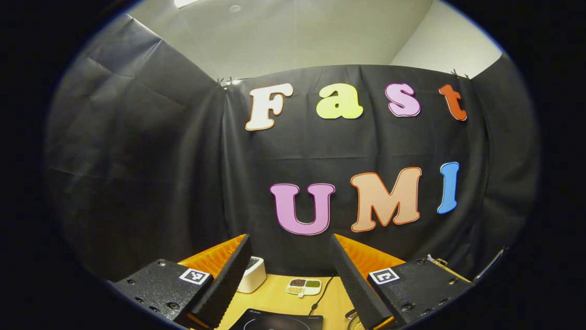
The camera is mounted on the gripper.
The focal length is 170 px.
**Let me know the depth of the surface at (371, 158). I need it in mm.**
740 millimetres, roughly.

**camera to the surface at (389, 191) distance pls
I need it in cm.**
Looks like 69.3 centimetres.

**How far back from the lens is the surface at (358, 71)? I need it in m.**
About 0.806 metres.

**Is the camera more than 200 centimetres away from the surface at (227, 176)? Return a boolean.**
false

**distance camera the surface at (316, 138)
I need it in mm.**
Roughly 827 millimetres from the viewpoint.

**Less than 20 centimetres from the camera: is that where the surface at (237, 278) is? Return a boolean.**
true

